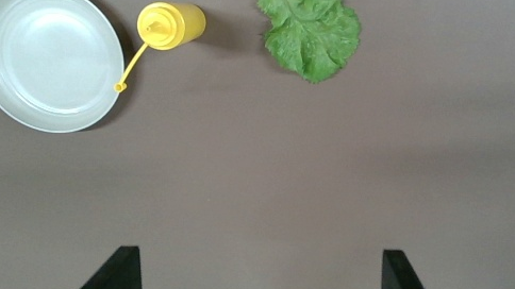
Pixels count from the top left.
Prompt: How far are the tips of the gripper jaws from the lettuce near x=308, y=28?
1) 0.788 metres
2) 0.412 metres
Response: 2

